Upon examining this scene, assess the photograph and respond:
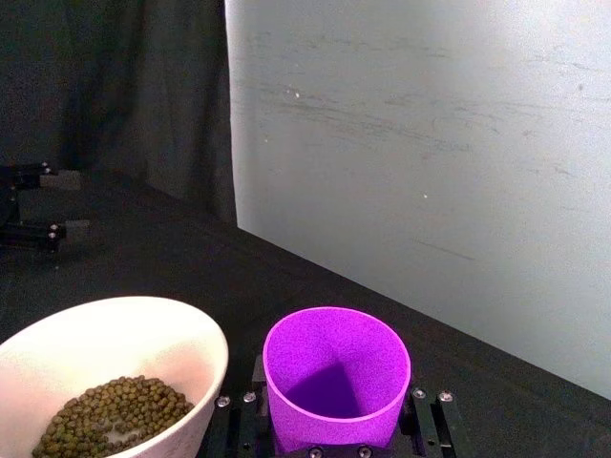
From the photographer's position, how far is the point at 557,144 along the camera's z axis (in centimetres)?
54.7

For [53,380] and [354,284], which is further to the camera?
[354,284]

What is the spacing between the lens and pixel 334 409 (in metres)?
0.17

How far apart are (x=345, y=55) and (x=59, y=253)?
1.937 ft

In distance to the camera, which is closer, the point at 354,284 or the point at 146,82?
the point at 354,284

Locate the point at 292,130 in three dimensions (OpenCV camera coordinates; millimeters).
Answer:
(-28, -225, 851)

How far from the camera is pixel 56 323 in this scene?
24.7 cm

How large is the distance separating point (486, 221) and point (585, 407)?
0.37m

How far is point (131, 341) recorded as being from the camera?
27.7 centimetres

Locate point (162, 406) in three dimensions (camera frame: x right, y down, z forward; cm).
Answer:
(-10.0, 12.5, 26.4)

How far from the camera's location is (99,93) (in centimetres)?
78.7

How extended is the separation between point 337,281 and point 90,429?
0.962 ft

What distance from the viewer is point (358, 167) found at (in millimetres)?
766

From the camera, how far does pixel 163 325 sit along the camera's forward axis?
27.6 centimetres

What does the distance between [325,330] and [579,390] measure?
307 millimetres

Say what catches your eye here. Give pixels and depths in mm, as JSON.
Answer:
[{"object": "bowl", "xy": [181, 348], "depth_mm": 275}, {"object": "cup", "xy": [337, 373], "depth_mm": 163}]

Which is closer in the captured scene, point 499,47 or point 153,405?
point 153,405

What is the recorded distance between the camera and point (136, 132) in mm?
871
